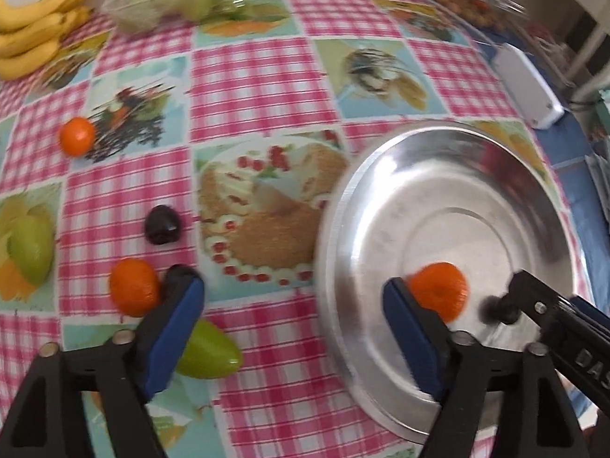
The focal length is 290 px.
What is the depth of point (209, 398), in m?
0.142
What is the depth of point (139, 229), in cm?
18.5
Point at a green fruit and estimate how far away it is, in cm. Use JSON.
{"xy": [209, 349], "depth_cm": 13.1}
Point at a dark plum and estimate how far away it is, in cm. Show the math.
Location: (162, 225)
Edges: (163, 204), (163, 245)
Size in pixels = 245 - 204 = 41 px
True size ~ 2.6 cm
Depth = focal length * true size / size in pixels = 290 * 2.6 / 41 = 18.4 cm
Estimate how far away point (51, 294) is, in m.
0.158
